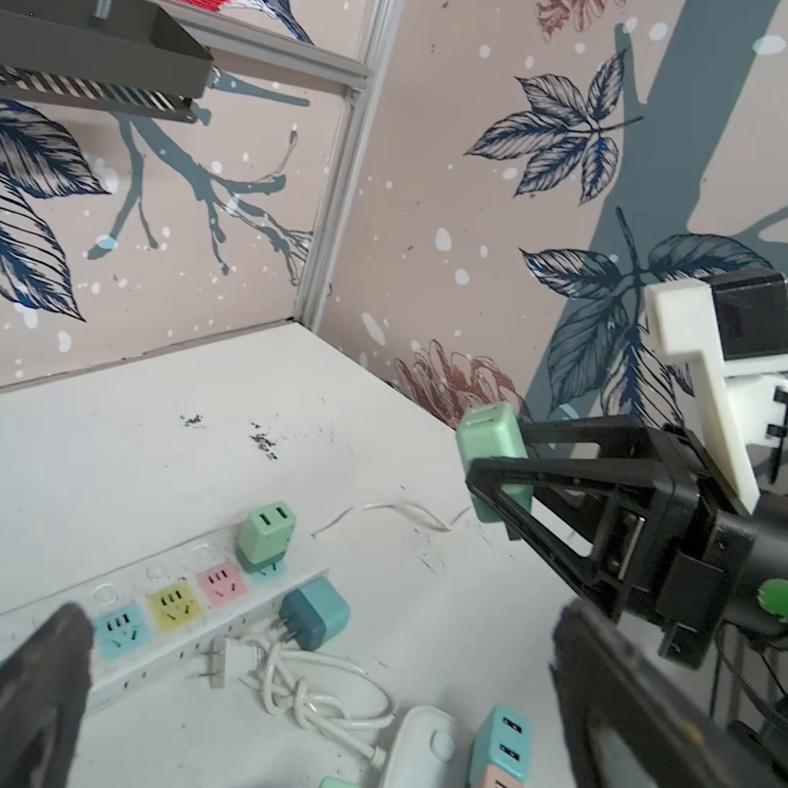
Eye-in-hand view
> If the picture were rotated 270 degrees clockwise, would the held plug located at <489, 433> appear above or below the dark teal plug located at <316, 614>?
above
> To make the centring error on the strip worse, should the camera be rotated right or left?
right
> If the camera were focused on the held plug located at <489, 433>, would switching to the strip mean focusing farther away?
yes
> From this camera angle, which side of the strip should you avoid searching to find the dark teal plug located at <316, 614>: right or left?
left
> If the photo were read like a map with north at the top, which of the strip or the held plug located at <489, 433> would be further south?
the strip
